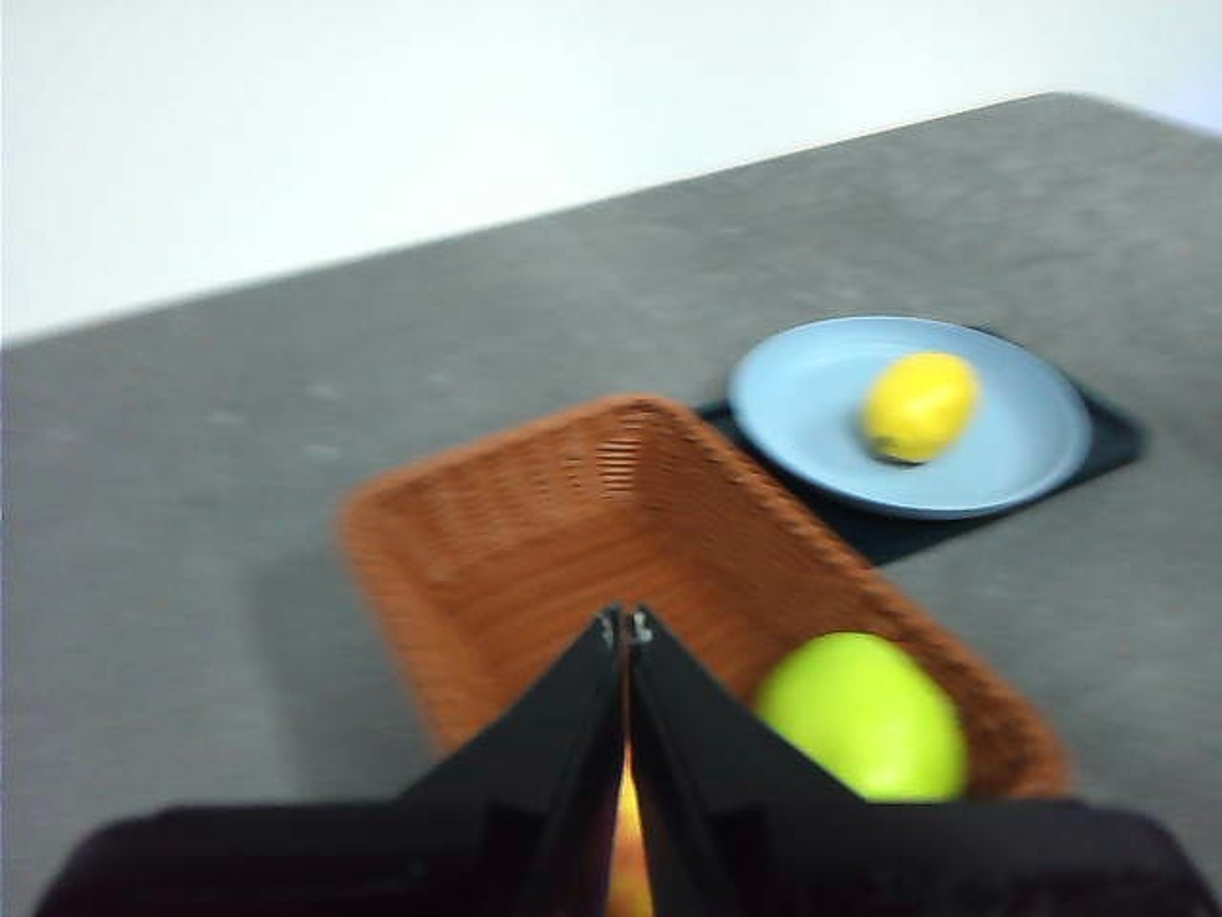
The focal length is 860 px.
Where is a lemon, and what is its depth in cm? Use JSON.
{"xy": [923, 400], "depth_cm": 48.4}
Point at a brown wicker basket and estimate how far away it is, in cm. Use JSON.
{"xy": [489, 545], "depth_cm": 46.6}
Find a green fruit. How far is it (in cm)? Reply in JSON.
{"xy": [850, 698], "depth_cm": 30.6}
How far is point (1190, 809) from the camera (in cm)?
35.2
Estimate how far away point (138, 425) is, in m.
0.591
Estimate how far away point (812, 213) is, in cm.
80.7
